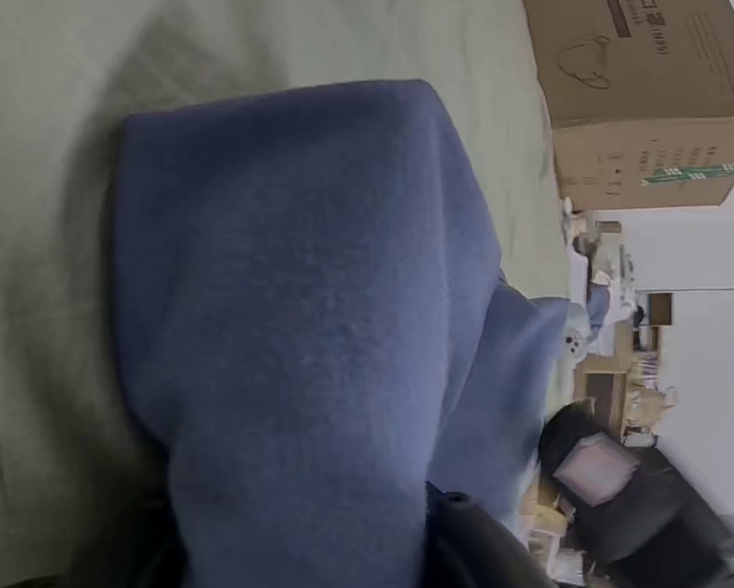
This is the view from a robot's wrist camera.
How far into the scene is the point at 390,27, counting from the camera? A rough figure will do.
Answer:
It's about 0.17 metres away.
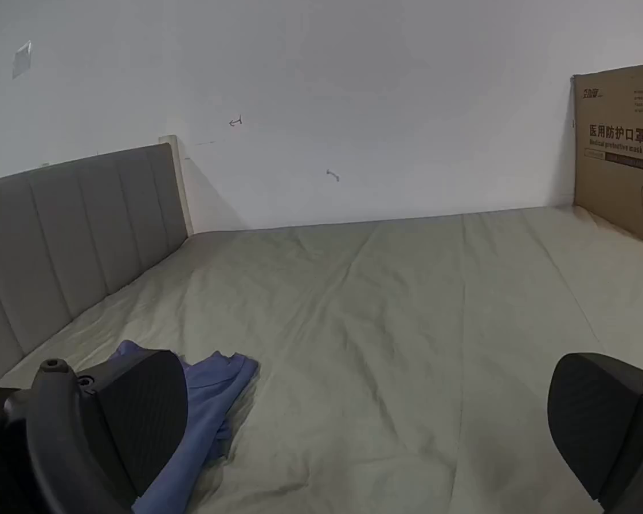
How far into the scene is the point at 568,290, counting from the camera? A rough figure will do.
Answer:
It's about 0.51 metres away.
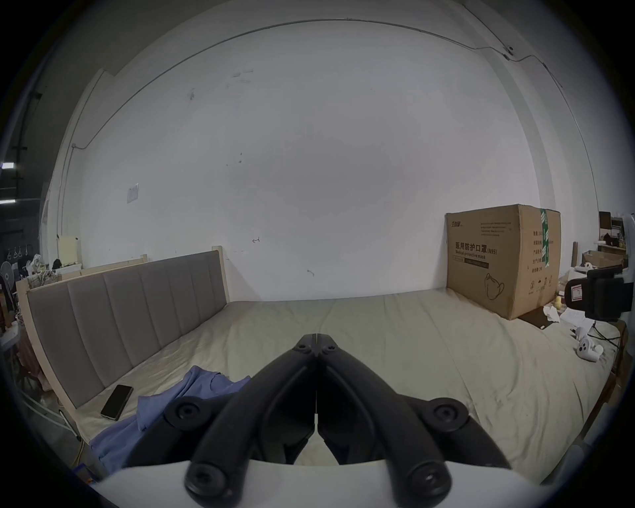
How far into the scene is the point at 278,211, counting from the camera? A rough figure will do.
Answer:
It's about 1.12 metres away.
